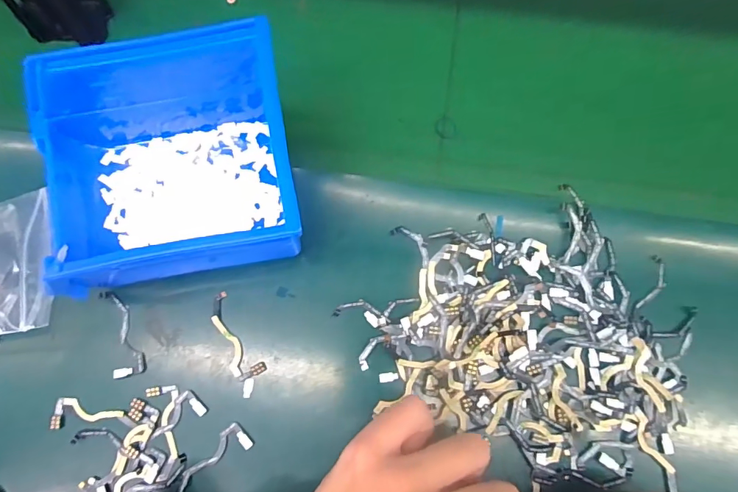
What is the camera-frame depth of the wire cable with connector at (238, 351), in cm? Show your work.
Edges: (223, 291), (247, 398)
Physical size across the view: about 6.5 cm
Size in pixels = sqrt((247 - 223)^2 + (398 - 291)^2) = 110 px
Focal length: about 440 px
Depth = focal length * physical size / size in pixels = 440 * 6.5 / 110 = 26.0 cm
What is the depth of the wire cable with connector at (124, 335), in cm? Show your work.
Edges: (112, 291), (127, 378)
Physical size across the view: about 5.3 cm
Size in pixels = sqrt((127 - 112)^2 + (378 - 291)^2) = 88 px
Depth = focal length * physical size / size in pixels = 440 * 5.3 / 88 = 26.5 cm
